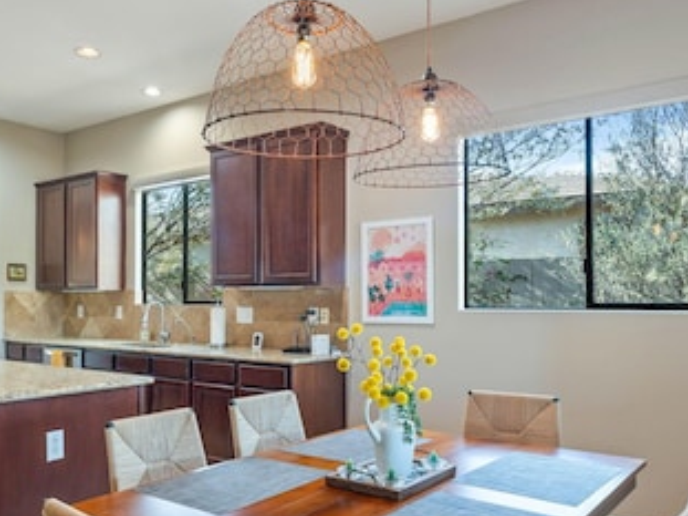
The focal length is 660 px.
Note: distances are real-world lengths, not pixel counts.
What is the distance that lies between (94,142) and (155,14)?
293cm

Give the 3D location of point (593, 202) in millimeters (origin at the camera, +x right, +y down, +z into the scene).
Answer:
(1383, -299, 3844)

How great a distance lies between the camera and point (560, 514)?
5.56 ft

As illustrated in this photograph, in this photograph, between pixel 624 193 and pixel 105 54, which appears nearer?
pixel 624 193

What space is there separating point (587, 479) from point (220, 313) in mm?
3756

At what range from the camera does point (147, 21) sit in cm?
423

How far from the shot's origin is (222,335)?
533cm

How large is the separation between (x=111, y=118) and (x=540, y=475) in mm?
5656

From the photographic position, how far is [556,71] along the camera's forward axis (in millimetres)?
3893

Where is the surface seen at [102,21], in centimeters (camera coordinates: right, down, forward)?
(-155, -150, 421)

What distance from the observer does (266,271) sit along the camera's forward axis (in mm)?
4831

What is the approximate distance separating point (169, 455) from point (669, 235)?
2.82m

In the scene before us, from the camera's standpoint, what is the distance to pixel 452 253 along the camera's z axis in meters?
4.18

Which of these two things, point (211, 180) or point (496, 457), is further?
point (211, 180)

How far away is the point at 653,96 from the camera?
357 cm

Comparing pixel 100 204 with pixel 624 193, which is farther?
pixel 100 204

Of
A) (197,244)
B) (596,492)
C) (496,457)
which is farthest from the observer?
(197,244)

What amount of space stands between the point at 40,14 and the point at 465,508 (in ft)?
12.7

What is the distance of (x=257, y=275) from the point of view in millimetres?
4875

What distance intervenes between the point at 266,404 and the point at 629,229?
2279mm

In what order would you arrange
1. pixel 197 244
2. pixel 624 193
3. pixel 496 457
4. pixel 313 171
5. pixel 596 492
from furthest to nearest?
pixel 197 244 > pixel 313 171 > pixel 624 193 > pixel 496 457 > pixel 596 492

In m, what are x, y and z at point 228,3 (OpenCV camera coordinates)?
(-0.70, -1.51, 4.00)

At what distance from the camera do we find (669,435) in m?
3.44
